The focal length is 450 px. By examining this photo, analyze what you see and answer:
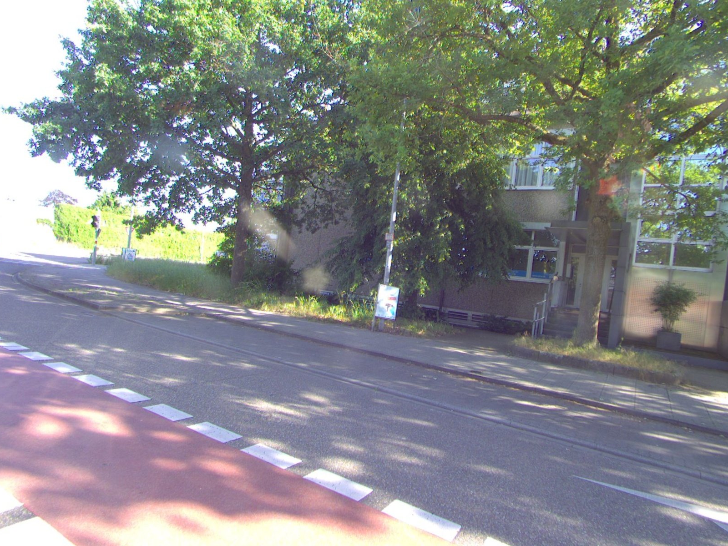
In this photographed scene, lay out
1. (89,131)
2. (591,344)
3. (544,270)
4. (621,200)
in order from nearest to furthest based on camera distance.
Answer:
(621,200)
(591,344)
(89,131)
(544,270)

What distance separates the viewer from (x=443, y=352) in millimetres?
9979

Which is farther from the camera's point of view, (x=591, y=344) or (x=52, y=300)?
(x=52, y=300)

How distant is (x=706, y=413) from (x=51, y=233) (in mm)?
70953

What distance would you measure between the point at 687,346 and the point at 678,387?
8.66m

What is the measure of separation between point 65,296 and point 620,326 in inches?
640

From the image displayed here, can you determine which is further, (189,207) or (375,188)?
(189,207)

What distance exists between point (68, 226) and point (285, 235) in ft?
162

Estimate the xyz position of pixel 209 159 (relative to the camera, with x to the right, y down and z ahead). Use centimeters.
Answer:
(-528, -372, 1551)

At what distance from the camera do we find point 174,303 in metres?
13.2

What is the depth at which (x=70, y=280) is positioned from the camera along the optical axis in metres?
16.9

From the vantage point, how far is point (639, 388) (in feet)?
27.2

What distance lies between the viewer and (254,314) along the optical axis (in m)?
12.9

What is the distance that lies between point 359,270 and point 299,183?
1036 centimetres

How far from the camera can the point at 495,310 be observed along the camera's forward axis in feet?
63.7

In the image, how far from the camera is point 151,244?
71.5 meters

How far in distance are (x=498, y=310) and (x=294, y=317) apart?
395 inches

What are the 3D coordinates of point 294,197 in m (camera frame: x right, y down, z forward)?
(-3.27, -3.40, 21.27)

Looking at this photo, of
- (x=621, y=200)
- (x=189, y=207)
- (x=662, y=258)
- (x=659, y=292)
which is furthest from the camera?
(x=189, y=207)

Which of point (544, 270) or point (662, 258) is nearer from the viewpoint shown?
point (662, 258)

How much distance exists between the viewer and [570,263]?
1852 cm

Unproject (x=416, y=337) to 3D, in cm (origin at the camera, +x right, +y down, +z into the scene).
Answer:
(140, 166, 1186)

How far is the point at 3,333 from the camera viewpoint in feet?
23.6
